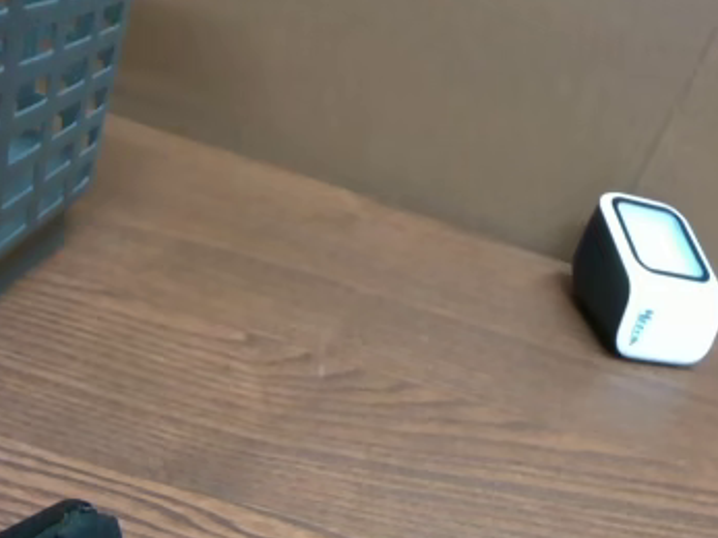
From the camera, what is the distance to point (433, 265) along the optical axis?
54.1 cm

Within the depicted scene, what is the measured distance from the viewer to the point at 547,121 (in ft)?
1.891

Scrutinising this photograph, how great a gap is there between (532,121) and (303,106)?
0.670 ft

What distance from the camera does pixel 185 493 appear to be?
0.295 m

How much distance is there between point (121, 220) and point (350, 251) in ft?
0.535

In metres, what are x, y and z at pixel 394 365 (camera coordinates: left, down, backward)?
(-0.022, 0.059, -0.413)

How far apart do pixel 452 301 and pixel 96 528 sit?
1.373 ft

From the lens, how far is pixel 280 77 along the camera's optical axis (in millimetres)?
610

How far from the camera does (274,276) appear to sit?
46.6 centimetres

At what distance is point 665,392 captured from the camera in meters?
0.467

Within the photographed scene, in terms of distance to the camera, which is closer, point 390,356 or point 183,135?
point 390,356

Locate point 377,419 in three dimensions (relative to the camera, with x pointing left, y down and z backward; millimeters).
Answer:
(-11, 82, -367)

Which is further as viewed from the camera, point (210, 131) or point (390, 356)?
point (210, 131)

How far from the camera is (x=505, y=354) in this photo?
17.91 inches

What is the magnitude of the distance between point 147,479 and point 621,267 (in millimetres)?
353

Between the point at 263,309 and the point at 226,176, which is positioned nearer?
the point at 263,309

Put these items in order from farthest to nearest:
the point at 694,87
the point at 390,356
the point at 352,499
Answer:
the point at 694,87
the point at 390,356
the point at 352,499

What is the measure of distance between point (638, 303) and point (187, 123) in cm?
43.0

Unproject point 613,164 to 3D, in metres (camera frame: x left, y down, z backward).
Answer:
(-0.226, -0.093, -0.580)

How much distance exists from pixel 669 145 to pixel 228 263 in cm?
38.4

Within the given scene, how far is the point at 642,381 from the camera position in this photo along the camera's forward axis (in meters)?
0.471

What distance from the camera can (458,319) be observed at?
1.574 ft

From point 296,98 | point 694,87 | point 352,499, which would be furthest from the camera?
point 296,98
